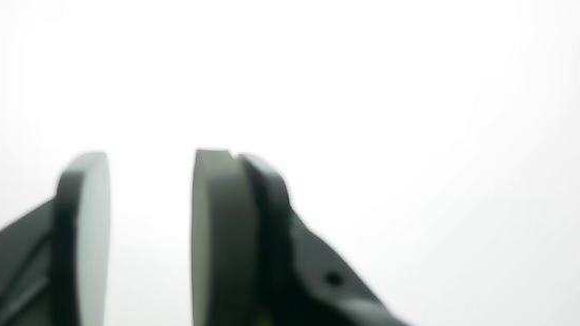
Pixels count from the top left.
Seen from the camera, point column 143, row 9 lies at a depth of 38.2 cm.
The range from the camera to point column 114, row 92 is 34.2 cm.
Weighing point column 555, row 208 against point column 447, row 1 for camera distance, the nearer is point column 555, row 208.
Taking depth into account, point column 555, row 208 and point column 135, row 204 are 19.1 cm apart.
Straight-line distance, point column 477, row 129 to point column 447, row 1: 8.7 cm.
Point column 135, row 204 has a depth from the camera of 29.2 cm.
